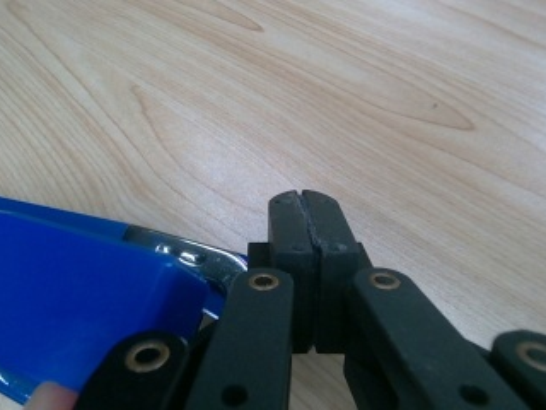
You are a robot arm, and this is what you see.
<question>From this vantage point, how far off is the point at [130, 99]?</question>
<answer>Looks like 15.9cm.</answer>
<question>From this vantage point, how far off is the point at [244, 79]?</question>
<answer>Looks like 15.5cm.</answer>
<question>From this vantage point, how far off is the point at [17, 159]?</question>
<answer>Looks like 15.2cm.</answer>
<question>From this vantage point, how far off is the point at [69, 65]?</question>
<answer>Looks like 17.5cm.</answer>
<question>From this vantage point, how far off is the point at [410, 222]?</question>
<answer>Looks like 11.7cm.</answer>
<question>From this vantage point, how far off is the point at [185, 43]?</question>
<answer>Looks like 17.1cm.</answer>
